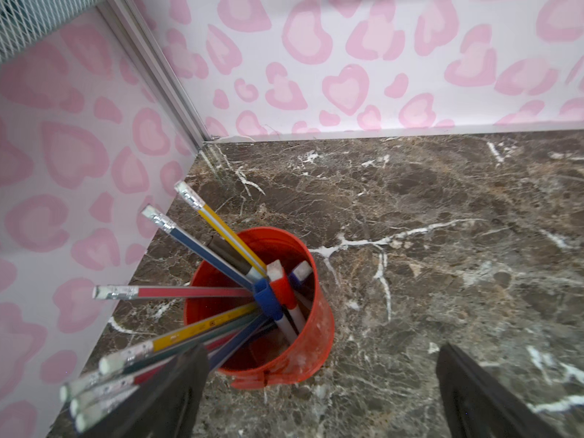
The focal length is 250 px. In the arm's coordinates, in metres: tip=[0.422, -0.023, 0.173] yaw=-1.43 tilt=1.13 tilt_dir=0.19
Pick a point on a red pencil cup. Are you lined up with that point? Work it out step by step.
Red pencil cup: pixel (304, 341)
Where the gripper would land if it went straight down: (338, 392)
Error right in the picture ≈ -0.016 m
Error up in the picture ≈ 0.017 m
Picture right, in the arm's axes = (cos(yaw), sin(yaw)) = (cos(-1.43), sin(-1.43)) = (0.140, -0.990)
Picture up, in the arm's axes = (-sin(yaw), cos(yaw)) = (0.990, 0.140)
Move = error right * picture right + error up * picture up = -0.016 * (0.140, -0.990) + 0.017 * (0.990, 0.140) = (0.015, 0.018) m
Goal = tip + move = (0.422, -0.023) + (0.015, 0.018) = (0.437, -0.005) m
Distance to move = sqrt(0.015^2 + 0.018^2) = 0.023 m
Lined up (within 0.02 m)? 0.023 >= 0.02, so no
